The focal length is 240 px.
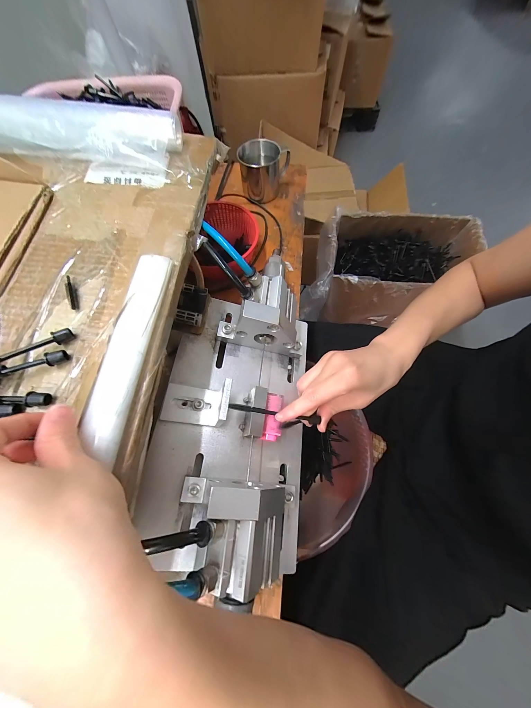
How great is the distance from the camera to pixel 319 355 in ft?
1.658

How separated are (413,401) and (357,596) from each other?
0.304 metres

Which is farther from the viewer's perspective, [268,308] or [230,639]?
[268,308]

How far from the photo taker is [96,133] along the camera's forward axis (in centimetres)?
23.9

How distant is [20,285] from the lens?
0.204 m

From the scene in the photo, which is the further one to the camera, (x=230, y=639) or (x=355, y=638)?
(x=355, y=638)

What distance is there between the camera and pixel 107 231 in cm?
22.6

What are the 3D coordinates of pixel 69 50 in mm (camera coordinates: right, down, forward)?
(-705, -1090, 850)

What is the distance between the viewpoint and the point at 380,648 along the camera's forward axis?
0.305 meters

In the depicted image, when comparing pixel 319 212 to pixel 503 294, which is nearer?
pixel 503 294

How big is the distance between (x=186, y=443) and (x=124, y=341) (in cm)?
12.0

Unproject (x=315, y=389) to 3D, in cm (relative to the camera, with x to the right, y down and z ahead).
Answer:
(4.7, 3.4, 22.3)

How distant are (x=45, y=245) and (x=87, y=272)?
57 millimetres

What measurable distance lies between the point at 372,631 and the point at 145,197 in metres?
0.604

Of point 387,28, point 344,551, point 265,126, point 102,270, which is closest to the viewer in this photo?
point 102,270

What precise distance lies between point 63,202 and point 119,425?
0.241 metres

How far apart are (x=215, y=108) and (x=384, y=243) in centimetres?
129.8

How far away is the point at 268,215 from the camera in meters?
0.434

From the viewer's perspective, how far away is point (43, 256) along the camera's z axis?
0.709ft

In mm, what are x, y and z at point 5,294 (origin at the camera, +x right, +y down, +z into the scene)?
(-221, -51, 201)

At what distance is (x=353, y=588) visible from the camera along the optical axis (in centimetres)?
36.1

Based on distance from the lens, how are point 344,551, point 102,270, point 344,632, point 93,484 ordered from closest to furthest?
point 93,484 < point 102,270 < point 344,632 < point 344,551

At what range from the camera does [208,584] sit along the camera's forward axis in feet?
0.502
